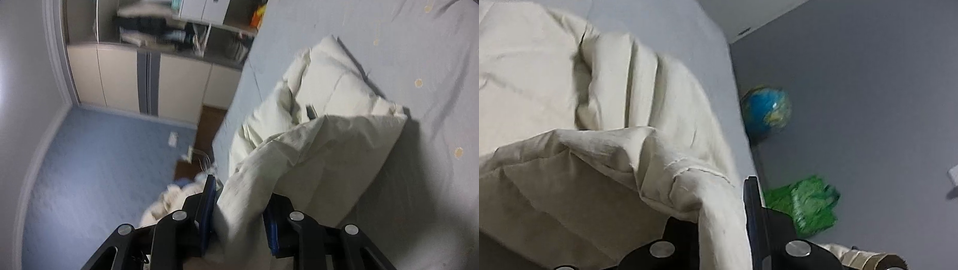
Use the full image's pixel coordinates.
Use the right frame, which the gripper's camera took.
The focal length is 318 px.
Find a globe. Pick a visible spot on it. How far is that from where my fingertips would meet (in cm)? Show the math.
Where the fingertips would meet: pixel (728, 196), depth ≈ 13.1 cm
Globe: pixel (767, 108), depth ≈ 172.2 cm
Ahead = object depth - fingertip depth = 172.2 - 13.1 = 159.1 cm
Right of the fingertips ≈ 20.3 cm
Down from the fingertips ≈ -6.0 cm
Straight-line distance = sqrt(ahead^2 + right^2 + down^2) = sqrt(159.1^2 + 20.3^2 + (-6.0)^2) = 160.5 cm
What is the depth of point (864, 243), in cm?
136.5
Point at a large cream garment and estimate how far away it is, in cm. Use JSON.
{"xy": [551, 91], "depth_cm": 29.6}
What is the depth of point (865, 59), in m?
1.88
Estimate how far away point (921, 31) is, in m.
1.76
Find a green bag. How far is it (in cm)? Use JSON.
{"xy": [804, 202], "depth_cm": 154.3}
